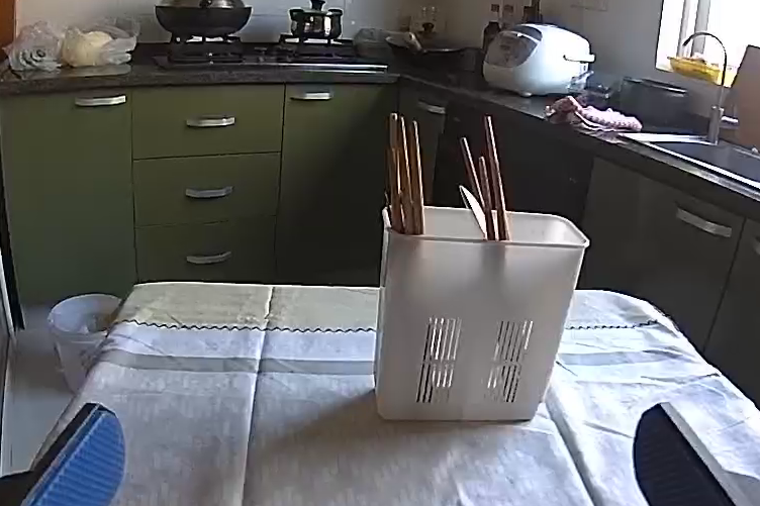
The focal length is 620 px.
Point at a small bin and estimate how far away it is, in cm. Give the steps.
Pixel: (474, 313)
Edges: (379, 311), (564, 322)
Apparent span = sqrt((564 - 379)**2 + (322 - 311)**2) = 185 px
Physical span ~ 13.6 cm
Depth = focal length * physical span / apparent span = 620 * 13.6 / 185 = 45.6 cm
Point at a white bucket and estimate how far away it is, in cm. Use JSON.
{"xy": [81, 323], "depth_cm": 156.7}
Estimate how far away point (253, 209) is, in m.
1.943
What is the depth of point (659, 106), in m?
1.562
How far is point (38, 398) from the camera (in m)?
1.431
